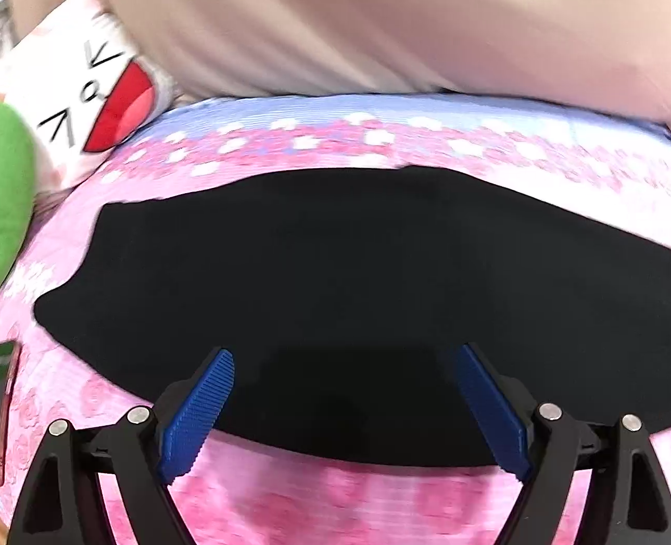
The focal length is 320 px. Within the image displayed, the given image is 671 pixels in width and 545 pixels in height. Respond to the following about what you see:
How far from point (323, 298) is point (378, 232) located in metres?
0.064

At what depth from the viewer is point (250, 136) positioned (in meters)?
0.381

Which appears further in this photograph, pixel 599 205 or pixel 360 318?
pixel 599 205

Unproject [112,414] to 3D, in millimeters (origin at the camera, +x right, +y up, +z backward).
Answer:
(-153, -99, -165)

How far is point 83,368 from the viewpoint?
7.34 inches

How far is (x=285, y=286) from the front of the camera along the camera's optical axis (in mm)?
212

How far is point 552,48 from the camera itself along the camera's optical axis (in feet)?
0.844

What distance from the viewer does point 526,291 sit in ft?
0.612

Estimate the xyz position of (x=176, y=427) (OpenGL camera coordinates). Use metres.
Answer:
(-0.042, -0.042, -0.070)

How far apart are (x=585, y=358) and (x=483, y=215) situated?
0.132 metres

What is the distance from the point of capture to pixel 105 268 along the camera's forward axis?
242 millimetres

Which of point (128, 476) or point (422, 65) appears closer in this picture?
point (128, 476)

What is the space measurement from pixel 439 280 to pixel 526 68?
0.344 meters

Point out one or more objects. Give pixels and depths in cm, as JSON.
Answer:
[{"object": "pink flowered bedsheet", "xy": [323, 518], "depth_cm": 12.5}, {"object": "black pants", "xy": [344, 275], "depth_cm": 21.2}, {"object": "white cat-face pillow", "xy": [95, 92], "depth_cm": 33.3}]

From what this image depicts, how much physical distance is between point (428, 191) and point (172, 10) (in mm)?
457

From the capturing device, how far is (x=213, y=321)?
20.0cm

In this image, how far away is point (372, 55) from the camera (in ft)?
1.165

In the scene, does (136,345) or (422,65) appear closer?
(136,345)
